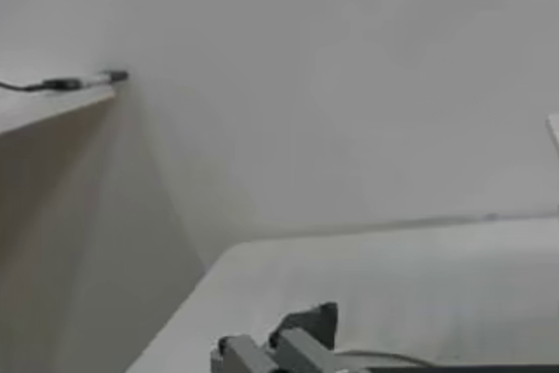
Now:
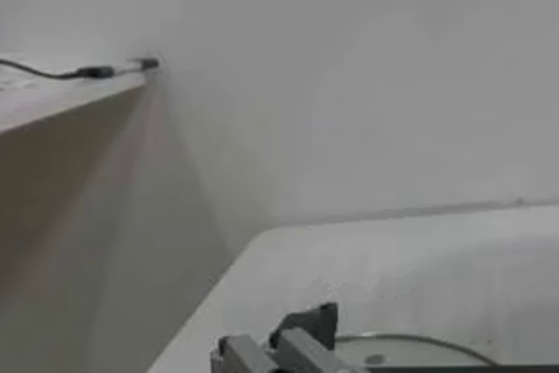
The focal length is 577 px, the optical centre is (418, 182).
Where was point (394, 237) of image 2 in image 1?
[366, 252]
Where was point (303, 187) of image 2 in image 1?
[275, 201]
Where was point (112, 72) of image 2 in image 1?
[79, 84]
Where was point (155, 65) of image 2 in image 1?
[125, 77]
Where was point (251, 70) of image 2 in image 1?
[223, 83]
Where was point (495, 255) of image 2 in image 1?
[466, 270]
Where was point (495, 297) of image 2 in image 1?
[465, 312]
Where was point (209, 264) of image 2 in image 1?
[179, 278]
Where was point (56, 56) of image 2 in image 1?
[21, 67]
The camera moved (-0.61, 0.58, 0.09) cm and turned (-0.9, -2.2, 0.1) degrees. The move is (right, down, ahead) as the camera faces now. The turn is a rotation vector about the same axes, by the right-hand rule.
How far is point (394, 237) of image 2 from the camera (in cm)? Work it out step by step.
Same point in image 1: (366, 252)
Lens distortion: small
With the camera's turn undone = (366, 252) rotated by (0.9, 2.2, -0.1) degrees = (388, 243)
Shift in x = 388 - 394 = -6 px, too small to triangulate
Depth ≈ 66.3 cm
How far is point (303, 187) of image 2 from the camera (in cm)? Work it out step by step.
Same point in image 1: (275, 201)
Lens distortion: small
With the camera's turn undone = (275, 201) rotated by (0.9, 2.2, -0.1) degrees = (298, 192)
Shift in x = 298 - 303 = -5 px, too small to triangulate
Depth ≈ 73.1 cm
